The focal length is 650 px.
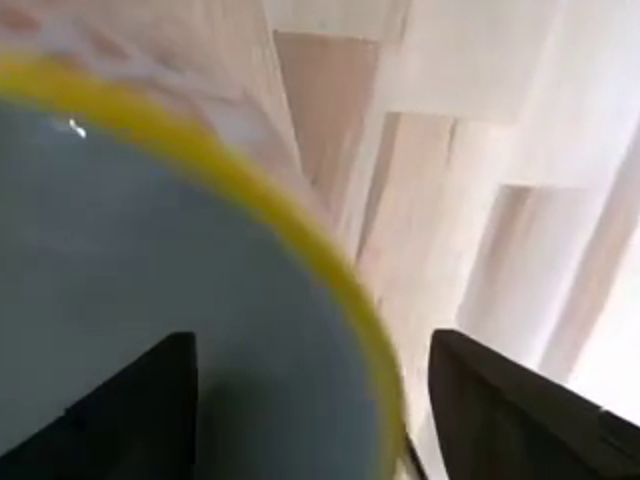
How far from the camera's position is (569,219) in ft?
0.815

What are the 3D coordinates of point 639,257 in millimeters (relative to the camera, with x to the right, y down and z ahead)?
(123, 7, 265)

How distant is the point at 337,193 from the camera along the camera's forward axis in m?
0.222

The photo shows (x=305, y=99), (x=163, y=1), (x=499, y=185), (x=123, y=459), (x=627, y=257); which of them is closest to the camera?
(x=123, y=459)

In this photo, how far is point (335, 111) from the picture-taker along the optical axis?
20.7cm

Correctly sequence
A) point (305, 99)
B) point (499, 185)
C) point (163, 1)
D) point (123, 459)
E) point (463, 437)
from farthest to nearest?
point (499, 185) → point (305, 99) → point (163, 1) → point (463, 437) → point (123, 459)

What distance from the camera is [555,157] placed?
23.4 cm

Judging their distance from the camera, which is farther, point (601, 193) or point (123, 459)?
point (601, 193)

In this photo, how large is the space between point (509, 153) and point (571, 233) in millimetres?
46

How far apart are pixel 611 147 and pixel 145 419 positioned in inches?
8.32

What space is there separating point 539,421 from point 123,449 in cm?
4.6

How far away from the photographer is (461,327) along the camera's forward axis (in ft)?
0.863

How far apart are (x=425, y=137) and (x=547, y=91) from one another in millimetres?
42

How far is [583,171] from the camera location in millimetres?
239

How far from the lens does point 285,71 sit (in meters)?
0.198

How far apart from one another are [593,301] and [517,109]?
9.5cm

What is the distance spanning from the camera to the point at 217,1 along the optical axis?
0.141 meters

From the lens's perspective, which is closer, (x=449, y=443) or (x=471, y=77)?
(x=449, y=443)

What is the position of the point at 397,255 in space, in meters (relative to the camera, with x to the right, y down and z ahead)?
(0.027, 0.006, 0.239)

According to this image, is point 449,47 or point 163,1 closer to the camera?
point 163,1

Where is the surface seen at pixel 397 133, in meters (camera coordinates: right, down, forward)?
(0.024, -0.035, 0.216)

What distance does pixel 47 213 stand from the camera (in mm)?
153

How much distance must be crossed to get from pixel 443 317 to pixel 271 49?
0.143m
